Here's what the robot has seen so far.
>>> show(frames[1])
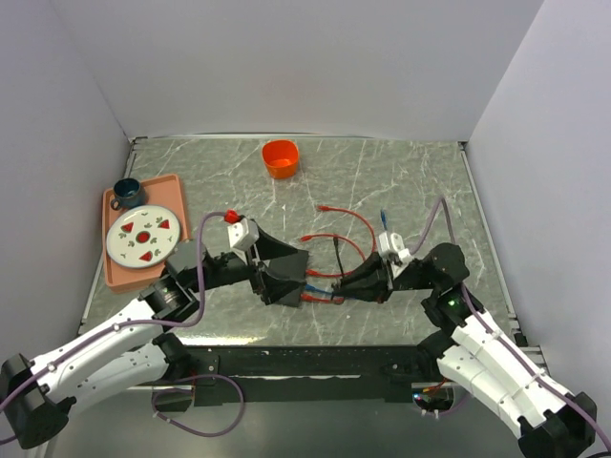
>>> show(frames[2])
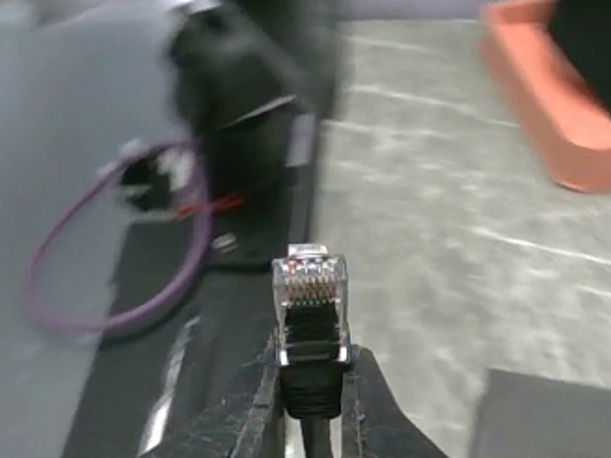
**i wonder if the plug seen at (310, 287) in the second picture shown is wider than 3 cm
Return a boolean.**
false

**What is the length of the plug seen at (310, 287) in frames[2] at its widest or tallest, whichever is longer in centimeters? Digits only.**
3.2

